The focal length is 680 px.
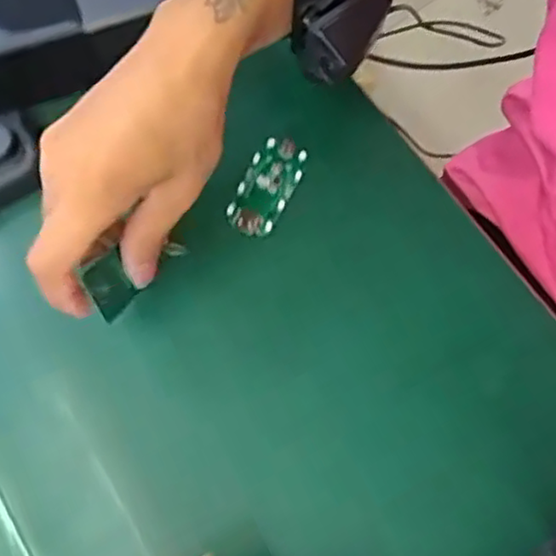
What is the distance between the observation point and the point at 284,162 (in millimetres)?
412

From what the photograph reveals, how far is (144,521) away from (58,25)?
0.27m

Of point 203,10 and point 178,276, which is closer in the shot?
point 203,10

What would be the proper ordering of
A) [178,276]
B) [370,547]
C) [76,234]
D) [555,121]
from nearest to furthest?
[76,234] < [370,547] < [178,276] < [555,121]

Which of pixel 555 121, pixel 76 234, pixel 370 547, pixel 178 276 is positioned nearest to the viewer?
pixel 76 234

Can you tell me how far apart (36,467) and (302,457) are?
13.6cm

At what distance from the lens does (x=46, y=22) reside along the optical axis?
0.39 meters

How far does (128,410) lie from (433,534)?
16.8 centimetres

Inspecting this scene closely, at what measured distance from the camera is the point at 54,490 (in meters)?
0.35

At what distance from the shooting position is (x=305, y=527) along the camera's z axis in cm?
34.8

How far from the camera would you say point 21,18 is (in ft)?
1.27

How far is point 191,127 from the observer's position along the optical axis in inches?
12.42

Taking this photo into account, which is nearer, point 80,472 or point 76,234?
point 76,234

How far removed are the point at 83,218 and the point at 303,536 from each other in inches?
7.45

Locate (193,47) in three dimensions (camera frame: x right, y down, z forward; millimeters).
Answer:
(-39, -108, 313)

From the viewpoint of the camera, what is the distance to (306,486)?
0.36 metres

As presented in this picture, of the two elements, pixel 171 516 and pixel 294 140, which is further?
pixel 294 140

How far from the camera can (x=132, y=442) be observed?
0.36 metres

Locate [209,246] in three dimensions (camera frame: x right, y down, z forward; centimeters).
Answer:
(-4.0, -1.9, 39.6)

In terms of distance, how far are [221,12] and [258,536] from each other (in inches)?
10.14

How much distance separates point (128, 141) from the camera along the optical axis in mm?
304

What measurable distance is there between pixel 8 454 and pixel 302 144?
9.35 inches

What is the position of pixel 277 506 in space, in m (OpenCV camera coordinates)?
(0.000, 0.116, 0.353)
